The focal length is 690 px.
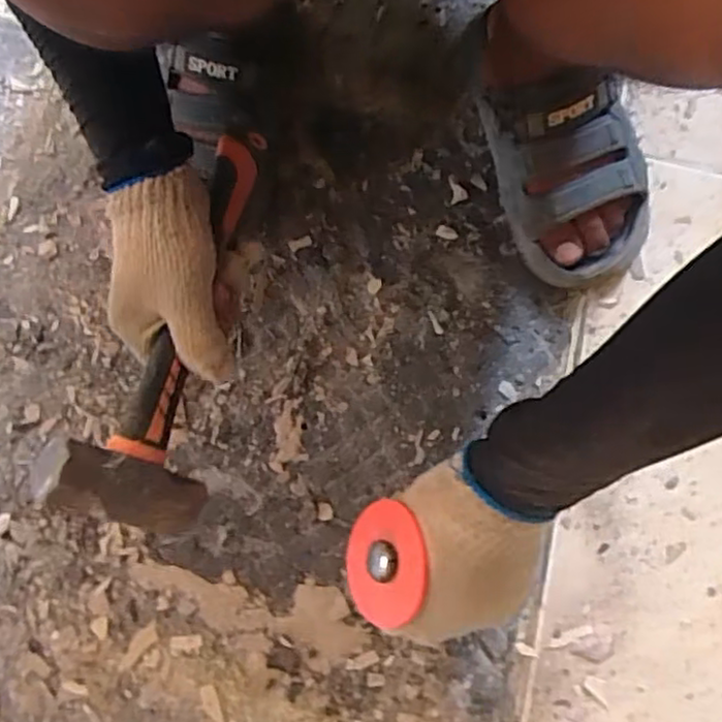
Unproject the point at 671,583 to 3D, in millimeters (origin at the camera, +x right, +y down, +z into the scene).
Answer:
(235, 167, 558)

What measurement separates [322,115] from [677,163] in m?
0.316

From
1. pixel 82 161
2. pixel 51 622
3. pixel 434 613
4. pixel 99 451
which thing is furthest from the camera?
pixel 82 161

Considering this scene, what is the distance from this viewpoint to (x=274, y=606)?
1.787 feet

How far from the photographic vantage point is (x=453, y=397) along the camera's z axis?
0.578 meters

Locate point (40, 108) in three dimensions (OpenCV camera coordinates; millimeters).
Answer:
(-291, -230, 595)

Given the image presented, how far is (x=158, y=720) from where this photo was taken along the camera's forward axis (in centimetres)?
52.7

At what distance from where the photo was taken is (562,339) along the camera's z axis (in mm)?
592

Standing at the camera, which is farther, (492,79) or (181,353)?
(492,79)

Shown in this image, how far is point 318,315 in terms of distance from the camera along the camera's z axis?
0.581 m

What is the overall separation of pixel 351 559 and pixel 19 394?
30.4 cm

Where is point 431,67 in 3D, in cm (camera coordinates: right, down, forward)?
(6.6, -27.8, 64.2)

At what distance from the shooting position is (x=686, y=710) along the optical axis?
21.49 inches

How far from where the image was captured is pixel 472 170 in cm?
61.0

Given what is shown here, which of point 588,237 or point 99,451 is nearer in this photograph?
point 99,451

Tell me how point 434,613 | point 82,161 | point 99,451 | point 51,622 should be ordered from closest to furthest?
point 99,451, point 434,613, point 51,622, point 82,161

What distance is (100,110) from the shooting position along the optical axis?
41.2cm

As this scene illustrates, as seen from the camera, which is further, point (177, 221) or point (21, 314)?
point (21, 314)

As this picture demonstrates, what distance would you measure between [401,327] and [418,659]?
0.257 metres

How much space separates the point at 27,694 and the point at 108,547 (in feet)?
0.388

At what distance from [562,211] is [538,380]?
140 millimetres

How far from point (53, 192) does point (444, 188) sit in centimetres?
34.5

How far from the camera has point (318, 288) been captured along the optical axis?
1.914 feet
